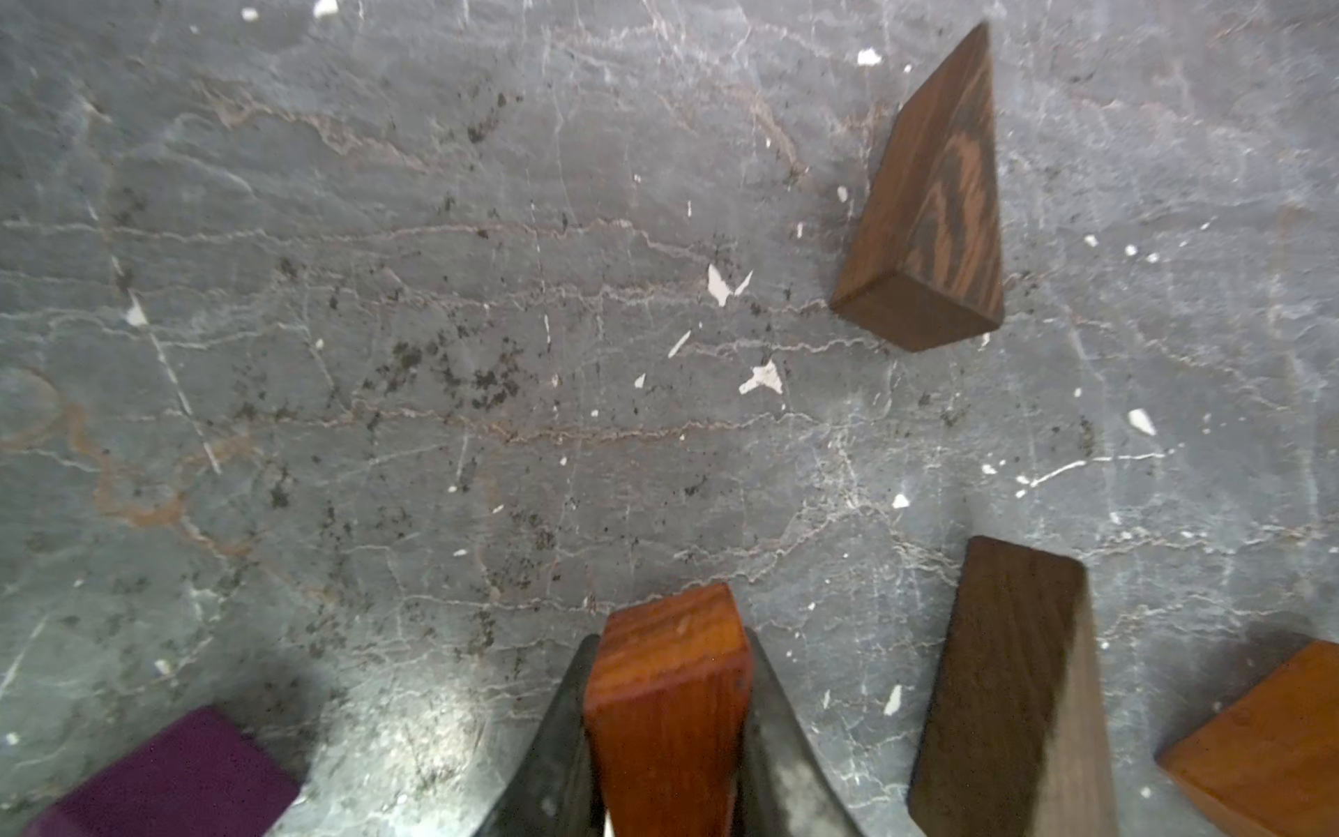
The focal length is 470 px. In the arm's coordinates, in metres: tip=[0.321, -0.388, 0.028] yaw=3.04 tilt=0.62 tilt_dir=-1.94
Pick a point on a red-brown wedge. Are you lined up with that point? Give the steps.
Red-brown wedge: pixel (667, 723)
Spot straight below the gripper: (667, 664)
Offset right in the image ≈ -0.005 m
Offset up in the image ≈ 0.003 m
Image right, in the arm's axes = (cos(yaw), sin(yaw)) = (cos(3.04), sin(3.04)) = (-0.995, 0.101)
Image up, in the arm's axes = (-sin(yaw), cos(yaw)) = (-0.101, -0.995)
Move = offset right × image right + offset up × image up = -0.005 × (-0.995, 0.101) + 0.003 × (-0.101, -0.995) = (0.005, -0.003) m
Goal = tip + move = (0.321, -0.388) + (0.005, -0.003) = (0.326, -0.391) m
Length of the move = √(0.005² + (-0.003)²) = 0.006 m
Lined up (within 0.02 m)? 0.006 < 0.02, so yes
